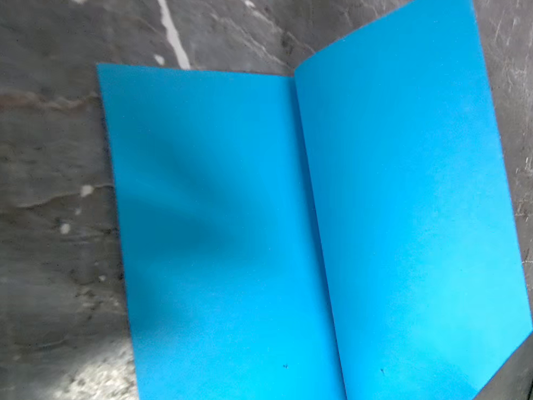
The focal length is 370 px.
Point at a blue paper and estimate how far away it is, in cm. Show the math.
Pixel: (394, 170)
Edges: (127, 290), (513, 221)
Size in the image = sqrt((513 - 127)**2 + (290 - 221)**2) = 392 px
True size ~ 11.0 cm
Distance from the camera = focal length * true size / size in the image = 370 * 11.0 / 392 = 10.4 cm
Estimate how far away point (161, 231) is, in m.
0.102
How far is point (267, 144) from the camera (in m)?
0.115
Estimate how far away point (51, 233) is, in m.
0.086
